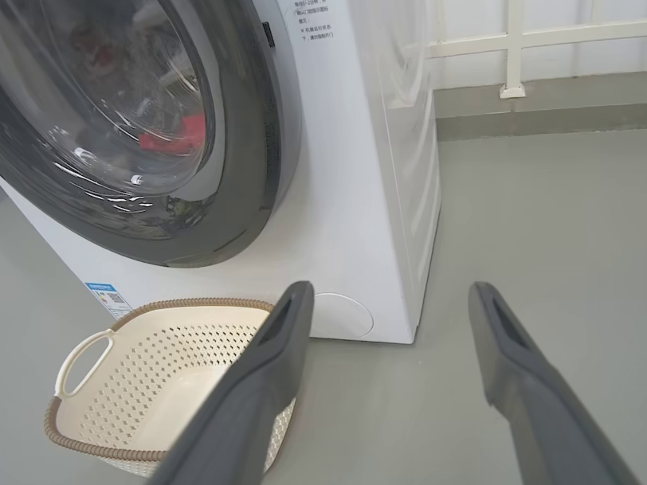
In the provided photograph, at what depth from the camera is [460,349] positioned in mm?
543

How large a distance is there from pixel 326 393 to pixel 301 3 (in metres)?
0.472

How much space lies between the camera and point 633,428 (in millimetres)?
396

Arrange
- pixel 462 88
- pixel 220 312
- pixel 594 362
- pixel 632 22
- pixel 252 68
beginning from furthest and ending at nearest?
pixel 462 88
pixel 632 22
pixel 220 312
pixel 594 362
pixel 252 68

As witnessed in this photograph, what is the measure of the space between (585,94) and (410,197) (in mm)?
766

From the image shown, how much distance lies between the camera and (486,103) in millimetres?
991

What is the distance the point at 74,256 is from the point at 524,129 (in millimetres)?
996

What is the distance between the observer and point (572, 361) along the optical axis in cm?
47.7

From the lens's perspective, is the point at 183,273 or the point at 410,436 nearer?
the point at 410,436

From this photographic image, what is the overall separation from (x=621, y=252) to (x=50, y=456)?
930 millimetres

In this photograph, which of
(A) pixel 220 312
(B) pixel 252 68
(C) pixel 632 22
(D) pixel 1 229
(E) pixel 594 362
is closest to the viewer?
(B) pixel 252 68

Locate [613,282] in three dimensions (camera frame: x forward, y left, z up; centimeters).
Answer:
(54.8, -44.6, -6.3)

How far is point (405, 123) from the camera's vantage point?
0.472m

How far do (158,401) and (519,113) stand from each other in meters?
0.979

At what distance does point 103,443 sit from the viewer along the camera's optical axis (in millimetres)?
556

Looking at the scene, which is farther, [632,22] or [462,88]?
[462,88]

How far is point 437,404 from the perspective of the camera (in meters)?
0.492

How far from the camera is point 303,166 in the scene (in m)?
0.410

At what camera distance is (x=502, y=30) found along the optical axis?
936mm

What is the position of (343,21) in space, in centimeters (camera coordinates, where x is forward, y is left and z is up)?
(30.6, -1.6, 17.7)

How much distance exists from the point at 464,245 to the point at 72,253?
0.649 meters

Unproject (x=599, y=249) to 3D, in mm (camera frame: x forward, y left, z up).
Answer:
(606, -468, -13)

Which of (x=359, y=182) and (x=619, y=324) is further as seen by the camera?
(x=619, y=324)
